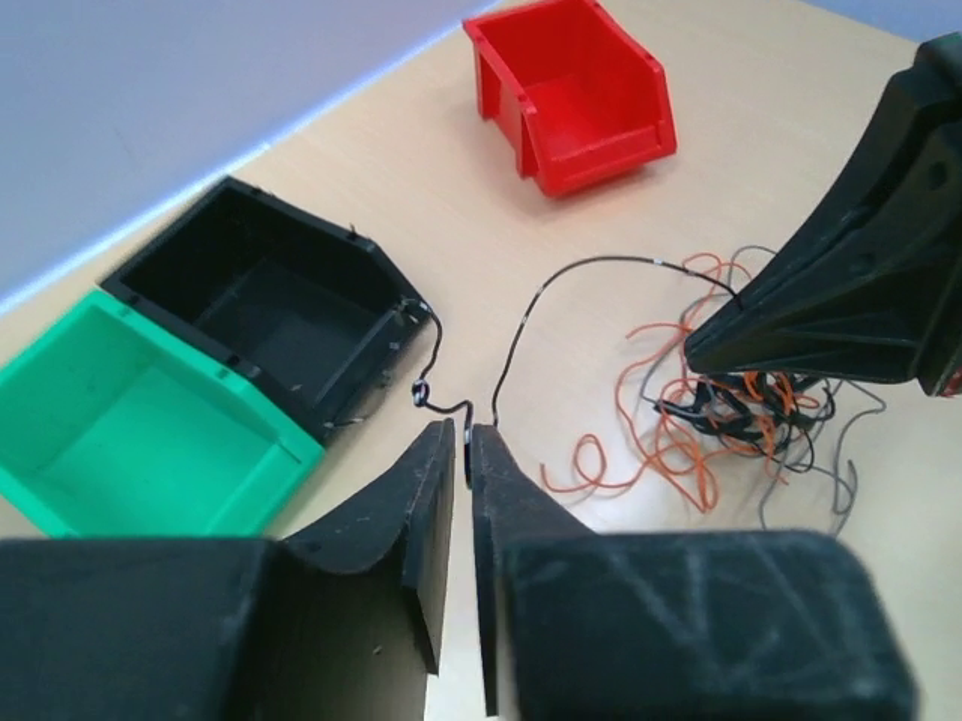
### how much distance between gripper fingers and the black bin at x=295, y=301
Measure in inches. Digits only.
13.8

